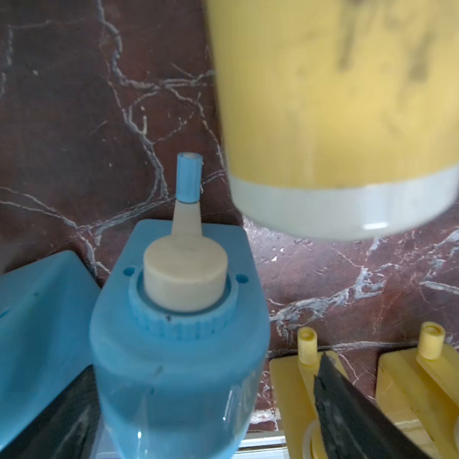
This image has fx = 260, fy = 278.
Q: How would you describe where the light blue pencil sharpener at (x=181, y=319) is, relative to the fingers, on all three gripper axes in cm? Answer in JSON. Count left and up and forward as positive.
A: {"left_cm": 0.7, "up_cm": 3.7, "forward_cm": -1.1}
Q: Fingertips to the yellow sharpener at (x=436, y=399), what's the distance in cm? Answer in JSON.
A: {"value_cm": 14.4}
